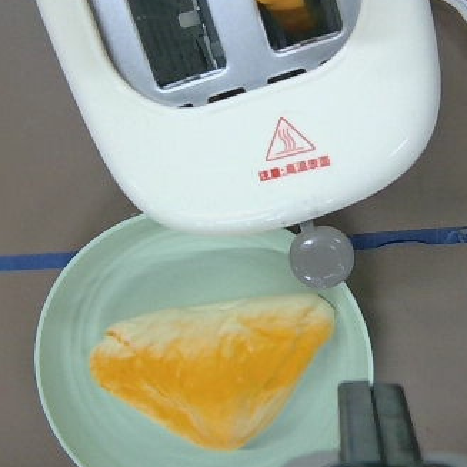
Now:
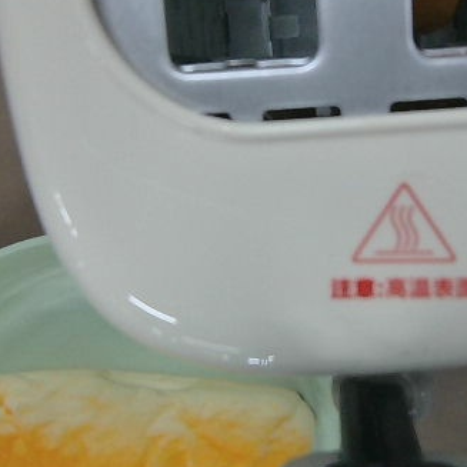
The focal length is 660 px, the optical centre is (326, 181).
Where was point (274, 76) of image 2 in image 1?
[208, 80]
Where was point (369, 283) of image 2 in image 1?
[276, 170]
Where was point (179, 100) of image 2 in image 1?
[165, 103]
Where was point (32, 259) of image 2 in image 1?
[116, 242]
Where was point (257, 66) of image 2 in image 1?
[200, 77]
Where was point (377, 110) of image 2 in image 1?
[261, 85]
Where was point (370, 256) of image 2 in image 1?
[273, 156]
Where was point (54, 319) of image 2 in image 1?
[141, 281]
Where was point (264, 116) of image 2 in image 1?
[209, 100]
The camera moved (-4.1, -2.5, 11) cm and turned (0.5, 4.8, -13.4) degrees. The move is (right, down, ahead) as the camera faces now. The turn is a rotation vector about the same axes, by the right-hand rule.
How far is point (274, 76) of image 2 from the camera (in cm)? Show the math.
In image 1: (208, 80)
Lens distortion: small
With the camera's turn undone = (208, 80) rotated by (-0.5, -4.8, 13.4) degrees = (177, 53)
Parallax in x = 177 - 274 = -97 px
Pixels from centre = 177 - 326 = -149 px
Depth = (focal length × move right - pixels from centre × move ahead) / parallax = (660 × (-4.1) - (-149) × 11) / (-97) = (-2706 - (-1639)) / (-97) = -1067 / (-97) = 11.0 cm
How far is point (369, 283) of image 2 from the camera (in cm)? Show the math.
In image 1: (276, 170)
Lens distortion: small
With the camera's turn undone = (276, 170) rotated by (-0.5, -4.8, 13.4) degrees = (224, 158)
Parallax in x = 224 - 369 = -145 px
Pixels from centre = 224 - 326 = -102 px
Depth = (focal length × move right - pixels from centre × move ahead) / parallax = (660 × (-4.1) - (-102) × 11) / (-145) = (-2706 - (-1122)) / (-145) = -1584 / (-145) = 10.9 cm
